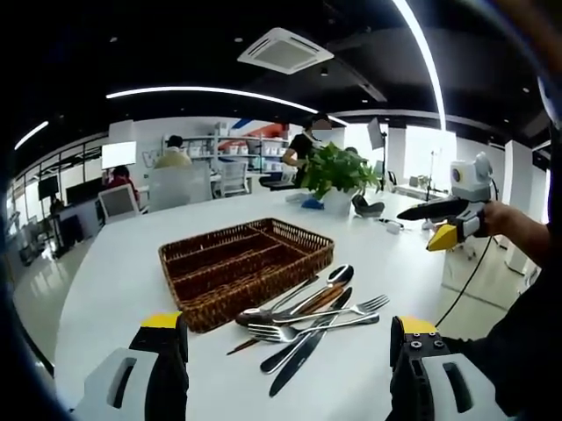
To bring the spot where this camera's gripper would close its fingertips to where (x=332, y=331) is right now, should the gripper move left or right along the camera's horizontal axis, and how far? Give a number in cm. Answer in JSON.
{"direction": "right", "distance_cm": 6.2}

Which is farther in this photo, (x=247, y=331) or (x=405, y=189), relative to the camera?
(x=405, y=189)

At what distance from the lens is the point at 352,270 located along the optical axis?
13.72 inches

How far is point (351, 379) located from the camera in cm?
15.4

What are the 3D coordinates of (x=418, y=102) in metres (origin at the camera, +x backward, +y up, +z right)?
(-2.628, 2.689, 2.768)

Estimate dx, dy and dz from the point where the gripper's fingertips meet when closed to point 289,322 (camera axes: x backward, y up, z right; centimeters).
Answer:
(-12.3, -9.2, 0.0)

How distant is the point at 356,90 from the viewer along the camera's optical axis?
2925mm

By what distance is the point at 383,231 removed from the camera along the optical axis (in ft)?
2.05

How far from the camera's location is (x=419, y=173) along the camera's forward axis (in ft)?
11.38

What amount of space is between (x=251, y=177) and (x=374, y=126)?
1.89 metres

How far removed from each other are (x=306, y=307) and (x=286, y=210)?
0.59 m

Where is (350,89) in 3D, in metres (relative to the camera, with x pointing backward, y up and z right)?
(-2.927, 2.809, 1.234)

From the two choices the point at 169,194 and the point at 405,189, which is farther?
the point at 405,189

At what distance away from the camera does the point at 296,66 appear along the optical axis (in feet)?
5.79

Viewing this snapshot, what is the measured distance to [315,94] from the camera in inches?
129.49

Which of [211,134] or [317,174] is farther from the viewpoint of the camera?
[211,134]

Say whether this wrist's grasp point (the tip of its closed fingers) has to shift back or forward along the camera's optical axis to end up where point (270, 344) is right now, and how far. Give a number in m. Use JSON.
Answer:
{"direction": "forward", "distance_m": 0.085}

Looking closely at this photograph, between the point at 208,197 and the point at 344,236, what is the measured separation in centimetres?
95.1

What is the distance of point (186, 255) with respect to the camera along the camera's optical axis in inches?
12.89

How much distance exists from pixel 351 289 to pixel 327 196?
1.833 feet

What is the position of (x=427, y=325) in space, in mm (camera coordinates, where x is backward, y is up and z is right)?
(-75, -59, 80)

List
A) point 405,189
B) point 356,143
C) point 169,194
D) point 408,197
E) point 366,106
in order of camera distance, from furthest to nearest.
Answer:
point 356,143 → point 366,106 → point 405,189 → point 408,197 → point 169,194

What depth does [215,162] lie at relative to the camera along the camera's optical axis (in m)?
3.84

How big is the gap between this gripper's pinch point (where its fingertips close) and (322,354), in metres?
0.14

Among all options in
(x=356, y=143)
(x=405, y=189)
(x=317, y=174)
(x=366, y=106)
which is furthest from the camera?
(x=356, y=143)

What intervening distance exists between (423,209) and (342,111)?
187.10 inches

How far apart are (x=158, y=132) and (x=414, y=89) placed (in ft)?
17.82
